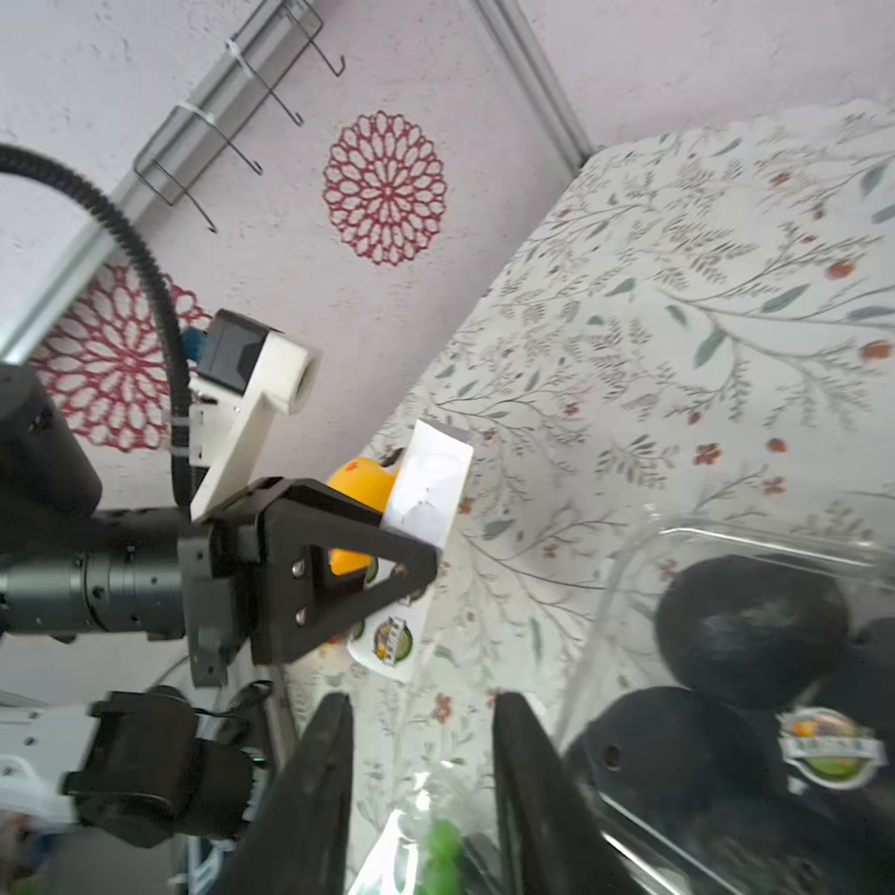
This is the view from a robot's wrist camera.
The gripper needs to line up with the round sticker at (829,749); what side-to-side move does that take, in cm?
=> Looks like 12.6 cm to the right.
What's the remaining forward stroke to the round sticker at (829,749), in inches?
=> Around 1.5 in forward.
